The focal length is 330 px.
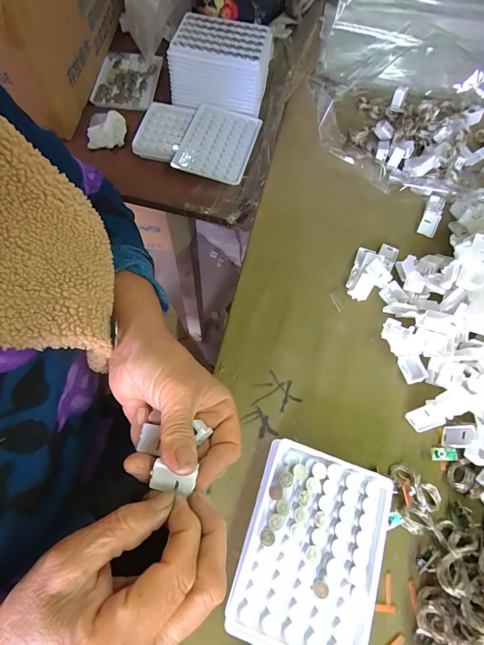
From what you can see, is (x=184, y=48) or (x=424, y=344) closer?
(x=424, y=344)

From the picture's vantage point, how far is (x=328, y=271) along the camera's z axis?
36.1cm

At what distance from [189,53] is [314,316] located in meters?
0.396

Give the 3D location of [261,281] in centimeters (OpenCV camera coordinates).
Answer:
(2.1, -4.3, 35.3)

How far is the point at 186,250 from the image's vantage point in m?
0.648

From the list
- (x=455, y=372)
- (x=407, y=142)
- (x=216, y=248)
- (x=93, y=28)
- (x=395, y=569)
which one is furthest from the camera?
(x=216, y=248)

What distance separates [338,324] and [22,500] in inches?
11.74

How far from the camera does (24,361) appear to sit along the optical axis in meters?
0.227

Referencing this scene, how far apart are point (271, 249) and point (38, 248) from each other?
22.6 centimetres

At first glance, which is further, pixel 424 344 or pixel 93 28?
pixel 93 28

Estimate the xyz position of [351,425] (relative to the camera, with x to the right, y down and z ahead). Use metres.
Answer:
(0.100, 0.094, 0.304)

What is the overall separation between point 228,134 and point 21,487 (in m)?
0.467

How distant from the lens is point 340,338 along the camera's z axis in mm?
336

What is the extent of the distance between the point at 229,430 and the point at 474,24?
71.5 centimetres

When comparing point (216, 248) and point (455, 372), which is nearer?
point (455, 372)

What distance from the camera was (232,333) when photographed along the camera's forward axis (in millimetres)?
325

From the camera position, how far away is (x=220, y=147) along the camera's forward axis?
464 millimetres

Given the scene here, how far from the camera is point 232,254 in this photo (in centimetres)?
119.2

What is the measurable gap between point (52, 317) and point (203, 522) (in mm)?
157

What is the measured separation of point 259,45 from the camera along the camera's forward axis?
0.446 metres

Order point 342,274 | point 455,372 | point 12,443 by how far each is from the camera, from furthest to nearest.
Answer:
1. point 342,274
2. point 455,372
3. point 12,443

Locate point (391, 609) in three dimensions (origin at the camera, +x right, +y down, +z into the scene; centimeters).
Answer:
(11.3, 21.7, 25.3)

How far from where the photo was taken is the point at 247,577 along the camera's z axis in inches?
9.40
